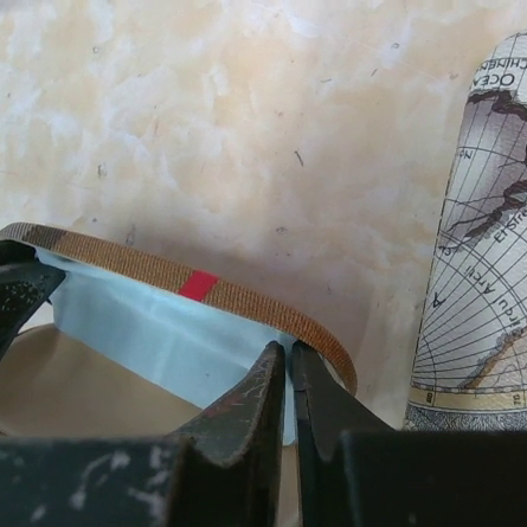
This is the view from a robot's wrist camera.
the light blue cloth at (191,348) forward offset from the gripper tips along the tool axis (metres): 0.019
the light blue cloth left-right offset from the gripper axis (metres; use signs: + is left): 0.040
